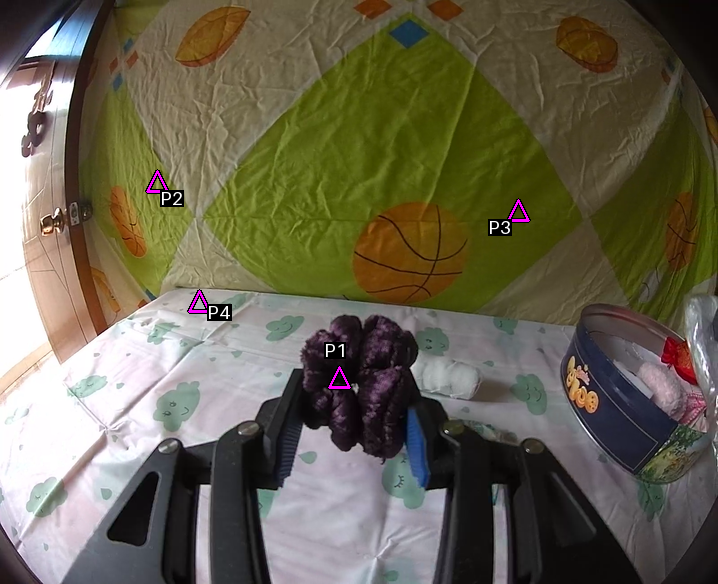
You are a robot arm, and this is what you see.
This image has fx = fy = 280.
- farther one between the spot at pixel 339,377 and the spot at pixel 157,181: the spot at pixel 157,181
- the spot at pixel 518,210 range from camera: 11.0 inches
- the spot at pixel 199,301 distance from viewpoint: 16.6 inches
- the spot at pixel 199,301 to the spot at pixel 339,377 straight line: 16.1 inches
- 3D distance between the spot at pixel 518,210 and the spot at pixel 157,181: 21.8 inches
